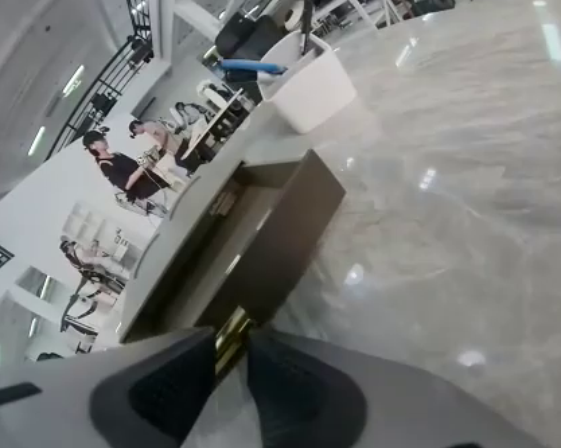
Estimate how far from the lens pixel (55, 292) is. Tell me briefly. The range from the camera to pixel (55, 292) is 336 centimeters.
Estimate how far from the lens pixel (71, 230) is. Tell me briefly. The range from the camera to pixel (71, 230) is 243 centimeters.
Estimate how far from the lens pixel (289, 53) is. Tell me briefly. The range from the camera to pixel (289, 53) is 24 centimeters.
Estimate how far from the lens pixel (65, 109) is. Tell me briefly. The range from the camera to pixel (65, 109) is 376 centimeters.
Estimate how far from the lens pixel (67, 328) is. Tell me briefly. The range from the camera to pixel (67, 328) is 183 centimeters.
Estimate how far from the lens pixel (260, 133) is. Tell me briefly. The range from the camera to pixel (260, 133) is 35 centimeters.
Report the depth value at pixel (242, 197). Tell me briefly. Pixel (242, 197) is at a depth of 22 centimeters.
From pixel (71, 230), how far is pixel (55, 292)? Tell me briefly. Pixel (71, 230) and pixel (55, 292) are 330 centimeters apart.
